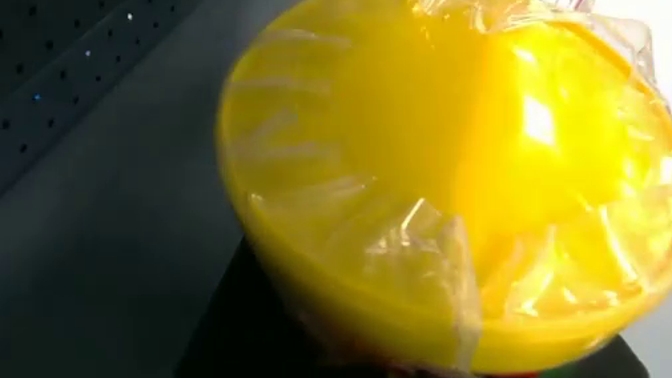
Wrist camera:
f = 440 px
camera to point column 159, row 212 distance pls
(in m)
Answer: 0.295 meters
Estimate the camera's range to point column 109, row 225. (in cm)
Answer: 28.6 centimeters
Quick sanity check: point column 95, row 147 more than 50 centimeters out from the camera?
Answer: No
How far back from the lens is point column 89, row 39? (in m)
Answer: 0.319 meters
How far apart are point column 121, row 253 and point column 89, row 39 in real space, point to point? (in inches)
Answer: 6.4 inches
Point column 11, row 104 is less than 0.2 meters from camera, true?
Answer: No
